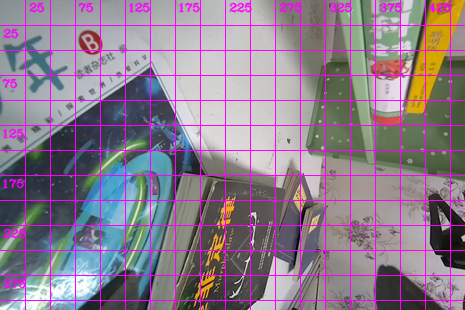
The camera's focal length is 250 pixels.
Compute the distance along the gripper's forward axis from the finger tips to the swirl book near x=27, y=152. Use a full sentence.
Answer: Counting only the direction the gripper points, the swirl book near x=27, y=152 is ahead of the jaw tips by 3.7 cm.
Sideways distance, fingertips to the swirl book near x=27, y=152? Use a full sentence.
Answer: The horizontal offset in the image from the tool tip to the swirl book near x=27, y=152 is 10.3 cm to the left.
